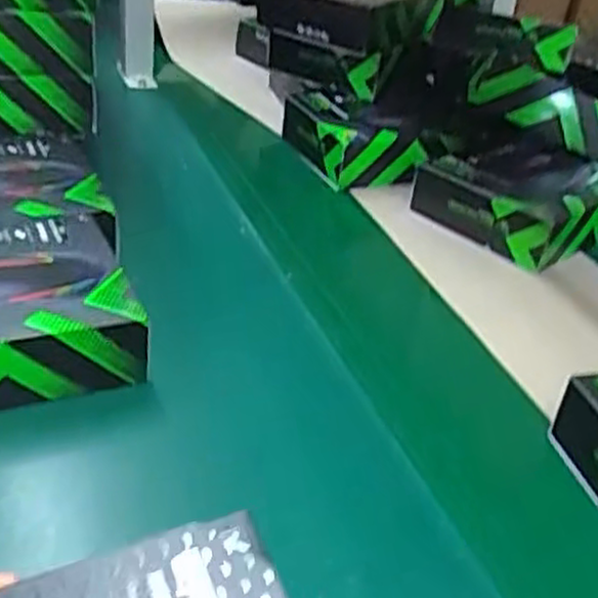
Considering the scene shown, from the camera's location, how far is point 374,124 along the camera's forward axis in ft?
2.984

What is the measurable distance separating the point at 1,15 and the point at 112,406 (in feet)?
1.254

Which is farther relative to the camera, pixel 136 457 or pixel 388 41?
pixel 388 41

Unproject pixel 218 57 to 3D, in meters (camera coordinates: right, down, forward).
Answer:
(-0.125, -0.370, 1.229)

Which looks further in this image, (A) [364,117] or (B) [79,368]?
(A) [364,117]

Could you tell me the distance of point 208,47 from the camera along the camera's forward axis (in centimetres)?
122.0

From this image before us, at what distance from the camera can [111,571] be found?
0.278 metres

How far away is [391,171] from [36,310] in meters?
0.475

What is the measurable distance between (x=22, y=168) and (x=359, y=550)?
439 mm

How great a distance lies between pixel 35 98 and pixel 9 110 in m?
0.025

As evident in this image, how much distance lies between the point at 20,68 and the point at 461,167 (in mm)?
424

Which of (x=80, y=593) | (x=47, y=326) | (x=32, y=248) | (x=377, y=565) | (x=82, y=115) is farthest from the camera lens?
(x=82, y=115)

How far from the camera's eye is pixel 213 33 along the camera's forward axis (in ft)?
4.059

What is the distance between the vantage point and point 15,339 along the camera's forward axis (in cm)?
46.7

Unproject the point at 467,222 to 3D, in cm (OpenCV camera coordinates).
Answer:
(16.4, -7.4, 77.9)

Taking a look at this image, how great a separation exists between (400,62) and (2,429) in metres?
0.713

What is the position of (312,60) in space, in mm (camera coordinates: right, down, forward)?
(16, -284, 961)

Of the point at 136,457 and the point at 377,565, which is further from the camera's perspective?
the point at 136,457

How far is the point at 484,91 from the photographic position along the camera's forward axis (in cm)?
82.1

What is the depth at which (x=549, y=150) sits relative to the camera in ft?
2.709

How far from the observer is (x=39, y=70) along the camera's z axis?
2.317ft

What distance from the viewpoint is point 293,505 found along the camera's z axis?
0.456 m

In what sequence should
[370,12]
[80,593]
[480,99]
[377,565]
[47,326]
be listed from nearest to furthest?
1. [80,593]
2. [377,565]
3. [47,326]
4. [480,99]
5. [370,12]
